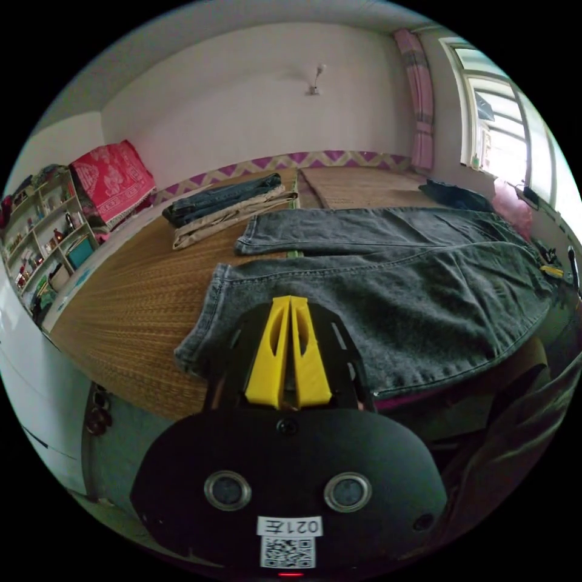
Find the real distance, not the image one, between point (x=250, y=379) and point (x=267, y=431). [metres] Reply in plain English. The real-world distance between point (x=250, y=379) and point (x=267, y=431) is approximately 0.026 m.
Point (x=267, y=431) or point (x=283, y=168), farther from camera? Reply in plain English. Of point (x=267, y=431) and point (x=283, y=168), the one sitting further away is point (x=283, y=168).
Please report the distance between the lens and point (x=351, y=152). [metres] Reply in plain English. In this image, the depth of point (x=351, y=152) is roughly 1.528 m.
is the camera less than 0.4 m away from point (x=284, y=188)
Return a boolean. False
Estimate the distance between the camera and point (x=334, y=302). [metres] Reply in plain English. Point (x=334, y=302) sits 0.220 m from the camera.
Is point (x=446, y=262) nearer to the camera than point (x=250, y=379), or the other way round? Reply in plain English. Measured from the camera, the closer of point (x=250, y=379) and point (x=446, y=262) is point (x=250, y=379).
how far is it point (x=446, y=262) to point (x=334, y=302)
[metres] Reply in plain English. The 3D distance between point (x=446, y=262) and point (x=334, y=302) comes to 0.241 m.
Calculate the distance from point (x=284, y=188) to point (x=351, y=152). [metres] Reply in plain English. Point (x=284, y=188) and point (x=351, y=152) are 1.752 m apart.
